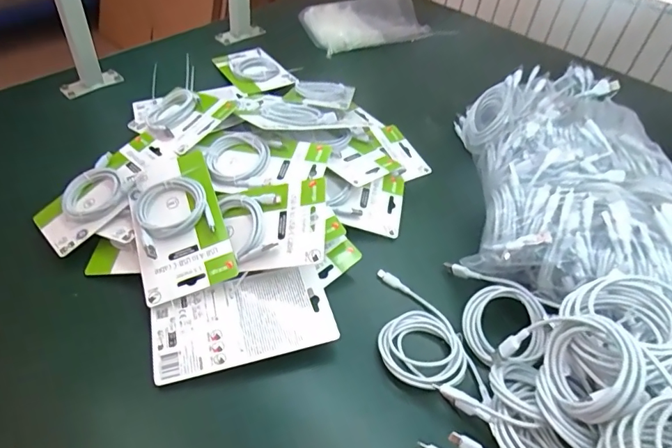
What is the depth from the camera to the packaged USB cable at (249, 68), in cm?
86.1
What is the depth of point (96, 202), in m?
0.592
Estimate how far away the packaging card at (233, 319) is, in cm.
49.2
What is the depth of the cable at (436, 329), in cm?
49.5
